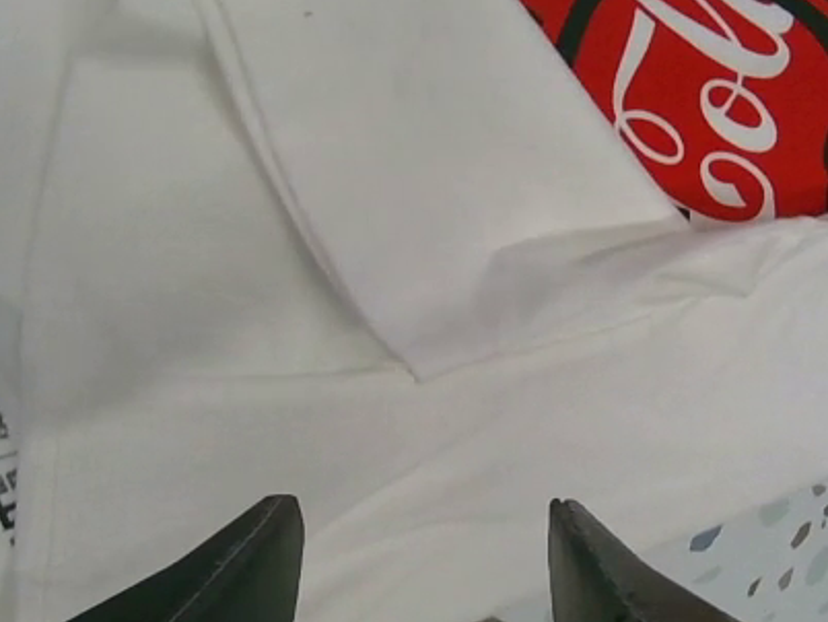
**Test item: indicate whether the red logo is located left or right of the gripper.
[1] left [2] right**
2

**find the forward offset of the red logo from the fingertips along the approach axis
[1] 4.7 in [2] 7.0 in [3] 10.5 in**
2

